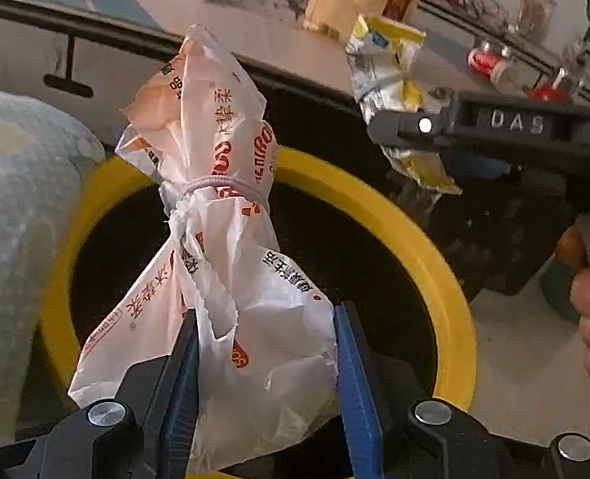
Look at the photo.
- the white plastic bag at (x=217, y=260)–the bin at (x=451, y=306) distance (cm): 24
- the spot at (x=390, y=211)–the spot at (x=213, y=161) distance (cm): 24
- the spot at (x=104, y=26)–the spot at (x=130, y=23) distance (cm): 5
- the spot at (x=317, y=412)–the spot at (x=469, y=43) distance (cm): 183
- nearest pick (the bin at (x=451, y=306), the white plastic bag at (x=217, y=260)): white plastic bag
- deeper of the spot at (x=104, y=26) and the spot at (x=431, y=216): spot at (x=431, y=216)
